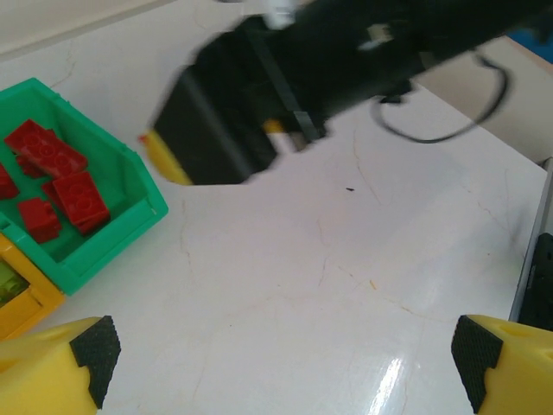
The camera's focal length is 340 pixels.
The camera sees the green container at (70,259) at a depth of 29 centimeters.
Lining my fingers up with the green container takes a sideways move of 18 centimeters left.
Centering the tool tip on the red lego at (37,143) calls for a sideways translation of 23 centimeters left.
Moving straight along its axis, the tool tip reaches the level of the red lego at (37,143) after 25 centimeters.
